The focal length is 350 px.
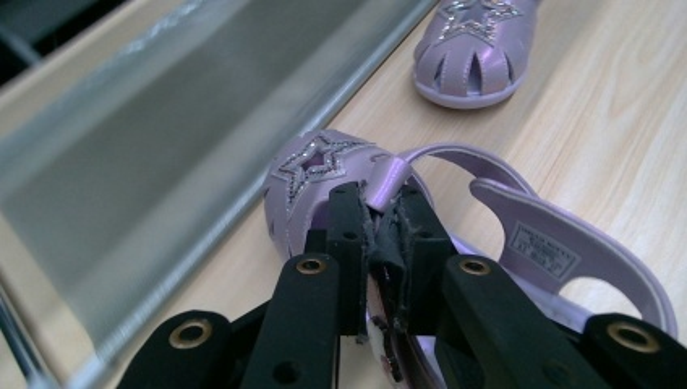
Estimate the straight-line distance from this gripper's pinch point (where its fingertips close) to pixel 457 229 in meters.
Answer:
0.089

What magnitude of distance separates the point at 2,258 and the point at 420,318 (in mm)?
306

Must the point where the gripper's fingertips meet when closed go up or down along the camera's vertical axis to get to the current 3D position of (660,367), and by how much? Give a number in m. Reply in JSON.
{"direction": "down", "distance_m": 0.018}

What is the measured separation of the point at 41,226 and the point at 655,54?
0.429 metres

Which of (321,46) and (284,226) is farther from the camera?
(321,46)

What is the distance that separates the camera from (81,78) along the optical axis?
0.352 metres

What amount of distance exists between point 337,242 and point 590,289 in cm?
13.8

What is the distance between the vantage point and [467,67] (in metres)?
0.197

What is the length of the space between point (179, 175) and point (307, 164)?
0.136 metres

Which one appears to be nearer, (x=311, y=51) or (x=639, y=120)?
(x=639, y=120)

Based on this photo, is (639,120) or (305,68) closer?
(639,120)

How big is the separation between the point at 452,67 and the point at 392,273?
0.515 ft

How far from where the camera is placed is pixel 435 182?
20.4 centimetres

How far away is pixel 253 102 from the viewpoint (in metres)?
0.273

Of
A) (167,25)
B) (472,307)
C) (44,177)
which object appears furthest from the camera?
(167,25)

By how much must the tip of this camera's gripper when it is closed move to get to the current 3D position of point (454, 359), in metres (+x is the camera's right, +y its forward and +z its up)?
(0.013, -0.041, -0.026)

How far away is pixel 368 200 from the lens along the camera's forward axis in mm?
109

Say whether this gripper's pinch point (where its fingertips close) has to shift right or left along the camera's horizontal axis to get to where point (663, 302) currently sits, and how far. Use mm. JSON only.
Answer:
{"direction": "right", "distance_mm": 73}

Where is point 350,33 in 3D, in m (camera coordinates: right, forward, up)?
(0.006, 0.296, 0.136)

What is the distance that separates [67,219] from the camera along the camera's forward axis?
249 millimetres

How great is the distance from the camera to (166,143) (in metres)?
0.270

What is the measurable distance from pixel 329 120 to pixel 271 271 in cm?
11.1

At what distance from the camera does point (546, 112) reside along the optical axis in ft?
0.701

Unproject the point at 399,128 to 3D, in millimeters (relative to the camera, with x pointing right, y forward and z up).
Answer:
(37, 232, 43)

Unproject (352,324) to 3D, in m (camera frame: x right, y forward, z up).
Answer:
(0.002, 0.081, -0.030)

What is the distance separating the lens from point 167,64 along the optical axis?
33.1 cm

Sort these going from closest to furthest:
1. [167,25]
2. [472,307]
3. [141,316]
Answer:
1. [472,307]
2. [141,316]
3. [167,25]
